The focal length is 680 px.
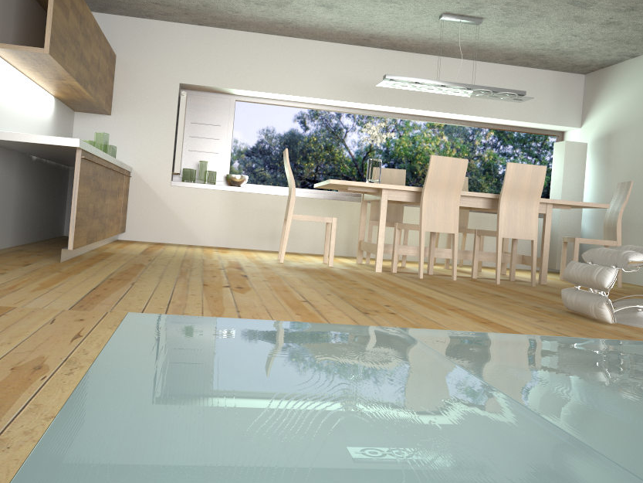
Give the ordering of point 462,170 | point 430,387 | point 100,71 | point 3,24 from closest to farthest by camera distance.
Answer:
1. point 430,387
2. point 3,24
3. point 462,170
4. point 100,71

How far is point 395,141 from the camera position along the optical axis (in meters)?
8.43

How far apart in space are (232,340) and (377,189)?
154 inches

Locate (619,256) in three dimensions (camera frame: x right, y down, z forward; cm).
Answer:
(159, 8, 366)

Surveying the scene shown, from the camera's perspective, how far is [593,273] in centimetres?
367

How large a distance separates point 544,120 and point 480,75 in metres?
0.98

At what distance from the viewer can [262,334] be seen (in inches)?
98.3

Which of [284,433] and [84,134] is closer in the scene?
[284,433]

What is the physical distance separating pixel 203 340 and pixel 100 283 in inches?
59.0

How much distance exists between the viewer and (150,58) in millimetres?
7460

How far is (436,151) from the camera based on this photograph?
8.53 meters

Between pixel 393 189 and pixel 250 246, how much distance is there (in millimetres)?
2402

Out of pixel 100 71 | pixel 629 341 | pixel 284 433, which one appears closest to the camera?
pixel 284 433

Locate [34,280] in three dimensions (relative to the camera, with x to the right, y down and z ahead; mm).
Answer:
(-1441, 196, 3448)

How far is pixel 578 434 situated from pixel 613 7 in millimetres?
5281

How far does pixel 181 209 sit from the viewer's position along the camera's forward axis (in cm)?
761

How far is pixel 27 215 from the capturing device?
577cm

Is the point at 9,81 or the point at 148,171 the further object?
the point at 148,171

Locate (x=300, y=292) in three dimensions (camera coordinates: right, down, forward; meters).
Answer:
(-0.12, 0.29, 3.92)

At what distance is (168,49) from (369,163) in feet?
9.23

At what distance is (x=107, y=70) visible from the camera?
22.6 feet

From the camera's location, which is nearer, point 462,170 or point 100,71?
point 462,170

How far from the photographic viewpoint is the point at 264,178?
26.8ft
